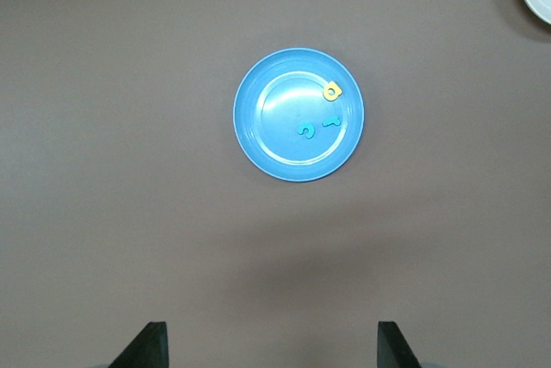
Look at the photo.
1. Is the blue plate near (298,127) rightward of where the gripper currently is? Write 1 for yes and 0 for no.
1
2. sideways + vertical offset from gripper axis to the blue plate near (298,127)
13 millimetres to the right, 133 millimetres up
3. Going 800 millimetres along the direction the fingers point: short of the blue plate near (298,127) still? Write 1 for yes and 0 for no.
0
